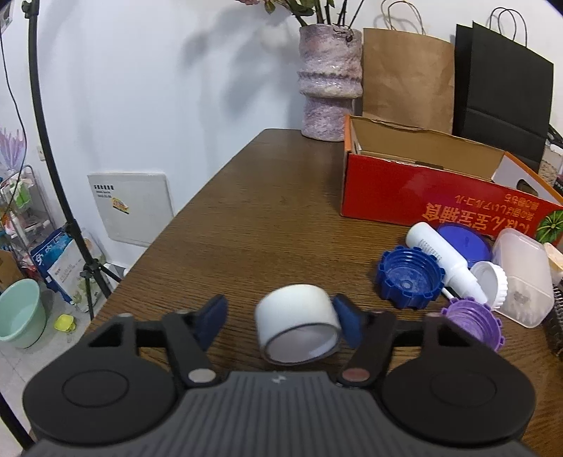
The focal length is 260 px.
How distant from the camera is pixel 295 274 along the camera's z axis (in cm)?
20.5

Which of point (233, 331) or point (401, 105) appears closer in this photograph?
point (233, 331)

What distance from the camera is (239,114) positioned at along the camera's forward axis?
62.1 cm

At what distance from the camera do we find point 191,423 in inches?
1.61

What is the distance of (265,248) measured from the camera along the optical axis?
231mm

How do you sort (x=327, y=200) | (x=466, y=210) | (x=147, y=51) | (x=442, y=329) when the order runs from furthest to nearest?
(x=147, y=51) → (x=327, y=200) → (x=466, y=210) → (x=442, y=329)

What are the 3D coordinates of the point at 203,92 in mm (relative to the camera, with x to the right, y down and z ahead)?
(-200, -376, 600)

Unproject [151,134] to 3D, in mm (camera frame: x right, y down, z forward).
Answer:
(-399, -312, 701)

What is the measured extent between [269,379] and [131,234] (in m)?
1.101

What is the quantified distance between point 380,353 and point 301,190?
0.269 metres

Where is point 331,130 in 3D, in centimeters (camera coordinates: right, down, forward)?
(10.3, -20.7, 48.6)

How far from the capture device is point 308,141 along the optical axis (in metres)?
0.503

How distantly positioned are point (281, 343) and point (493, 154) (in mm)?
508

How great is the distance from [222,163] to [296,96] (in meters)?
0.283

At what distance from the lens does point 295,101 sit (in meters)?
0.573

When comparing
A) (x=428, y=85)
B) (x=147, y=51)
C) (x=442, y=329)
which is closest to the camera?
(x=442, y=329)

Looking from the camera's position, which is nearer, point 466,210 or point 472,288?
point 472,288

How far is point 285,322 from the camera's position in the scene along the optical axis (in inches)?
4.69

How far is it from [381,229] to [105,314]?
0.871ft

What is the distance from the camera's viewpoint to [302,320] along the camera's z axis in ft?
0.384

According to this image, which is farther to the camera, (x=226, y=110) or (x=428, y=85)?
(x=226, y=110)

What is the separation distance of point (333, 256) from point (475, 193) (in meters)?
0.165

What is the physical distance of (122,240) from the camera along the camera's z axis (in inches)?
39.96
